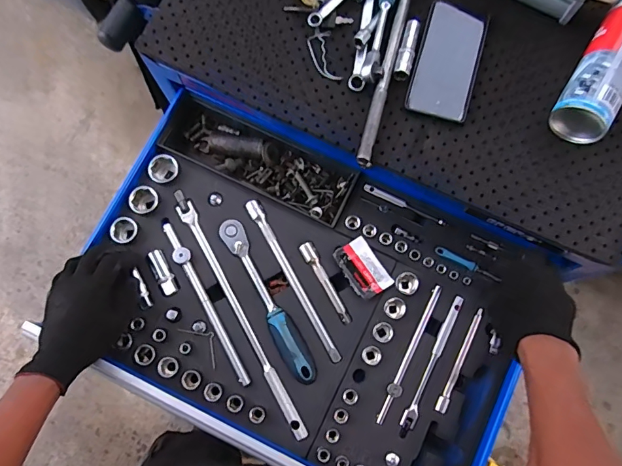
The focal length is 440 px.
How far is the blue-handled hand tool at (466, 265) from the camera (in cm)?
60.9
